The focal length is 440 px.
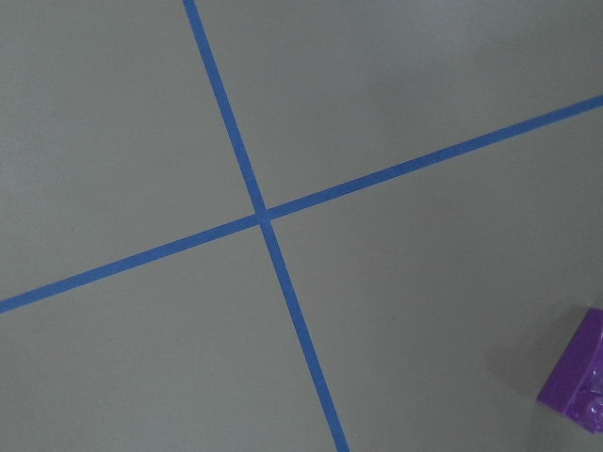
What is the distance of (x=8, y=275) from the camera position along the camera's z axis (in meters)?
0.376

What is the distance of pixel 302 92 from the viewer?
391mm

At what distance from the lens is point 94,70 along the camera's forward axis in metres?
0.388

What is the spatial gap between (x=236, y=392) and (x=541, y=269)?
0.286 m

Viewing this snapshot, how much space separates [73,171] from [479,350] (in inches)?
15.20

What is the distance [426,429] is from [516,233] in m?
0.189

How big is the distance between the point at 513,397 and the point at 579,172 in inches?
8.19

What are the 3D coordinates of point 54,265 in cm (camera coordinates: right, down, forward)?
(-21.4, 3.2, 37.7)

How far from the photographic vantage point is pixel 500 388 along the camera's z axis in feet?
1.247

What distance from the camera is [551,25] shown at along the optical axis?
15.72 inches

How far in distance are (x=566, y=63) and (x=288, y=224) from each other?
0.293 meters

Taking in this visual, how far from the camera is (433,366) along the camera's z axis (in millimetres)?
379

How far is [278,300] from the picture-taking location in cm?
38.0

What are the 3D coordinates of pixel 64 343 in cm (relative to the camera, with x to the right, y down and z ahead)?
(-20.3, 9.8, 37.4)

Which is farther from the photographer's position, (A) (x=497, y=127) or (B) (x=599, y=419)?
(A) (x=497, y=127)

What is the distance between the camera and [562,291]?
0.386 metres

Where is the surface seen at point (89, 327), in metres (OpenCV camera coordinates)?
(-0.182, 0.085, 0.375)

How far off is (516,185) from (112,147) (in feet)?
1.177

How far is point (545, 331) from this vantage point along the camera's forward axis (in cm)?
38.4

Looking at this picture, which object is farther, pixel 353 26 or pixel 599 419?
pixel 353 26
